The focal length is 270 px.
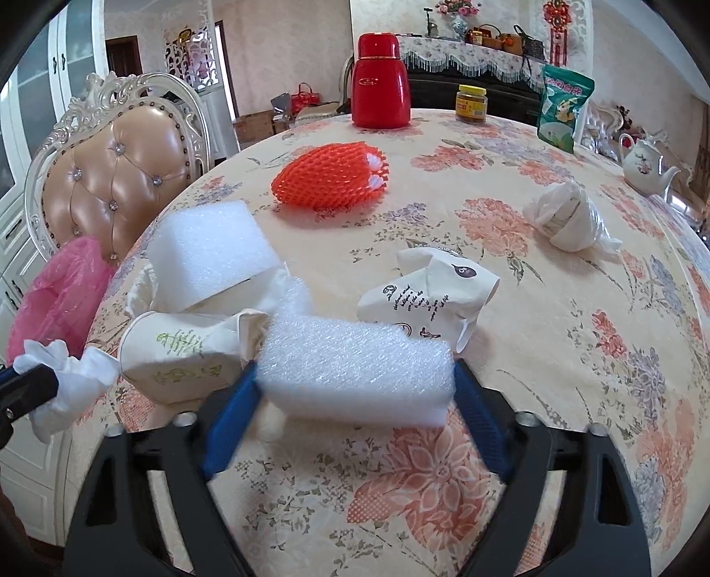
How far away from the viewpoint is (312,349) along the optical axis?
111mm

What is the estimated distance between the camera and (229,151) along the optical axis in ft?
8.846

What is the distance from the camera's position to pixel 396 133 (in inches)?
19.40

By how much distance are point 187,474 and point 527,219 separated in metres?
0.332

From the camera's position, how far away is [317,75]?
2848 mm

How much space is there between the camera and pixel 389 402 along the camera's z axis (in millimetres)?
100

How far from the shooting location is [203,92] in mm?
2051

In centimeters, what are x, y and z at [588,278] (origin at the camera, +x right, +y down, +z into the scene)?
(22.7, -1.5, 19.7)

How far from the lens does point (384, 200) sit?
293 millimetres

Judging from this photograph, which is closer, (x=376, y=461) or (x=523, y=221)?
(x=376, y=461)

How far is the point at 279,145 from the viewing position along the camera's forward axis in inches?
18.98

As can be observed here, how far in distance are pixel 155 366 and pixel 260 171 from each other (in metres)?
0.366

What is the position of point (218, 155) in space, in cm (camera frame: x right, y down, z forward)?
(-160.2, -160.8, 259.7)

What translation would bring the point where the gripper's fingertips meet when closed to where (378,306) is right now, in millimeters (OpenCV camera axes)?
(11, -29, 22)

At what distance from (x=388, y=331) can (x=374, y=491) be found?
82 millimetres

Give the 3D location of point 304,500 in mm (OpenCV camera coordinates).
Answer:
(-26, 104, 107)

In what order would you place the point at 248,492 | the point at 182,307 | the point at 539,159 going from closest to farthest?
1. the point at 248,492
2. the point at 182,307
3. the point at 539,159

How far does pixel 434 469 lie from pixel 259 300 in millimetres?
142

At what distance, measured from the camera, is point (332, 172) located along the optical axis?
9.68 inches

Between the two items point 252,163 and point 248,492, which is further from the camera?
point 252,163

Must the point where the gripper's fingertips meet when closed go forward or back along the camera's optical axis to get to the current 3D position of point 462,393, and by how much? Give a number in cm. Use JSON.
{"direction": "back", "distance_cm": 3.5}

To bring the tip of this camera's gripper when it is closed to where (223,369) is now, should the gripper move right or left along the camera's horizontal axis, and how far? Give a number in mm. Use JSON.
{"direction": "left", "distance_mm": 65}

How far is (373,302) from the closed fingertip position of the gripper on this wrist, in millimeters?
40

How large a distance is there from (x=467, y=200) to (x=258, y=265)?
25.0 centimetres

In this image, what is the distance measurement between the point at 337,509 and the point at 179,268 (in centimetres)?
14.9

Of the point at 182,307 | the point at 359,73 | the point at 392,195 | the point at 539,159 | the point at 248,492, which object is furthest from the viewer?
the point at 359,73

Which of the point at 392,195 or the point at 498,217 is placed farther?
the point at 392,195
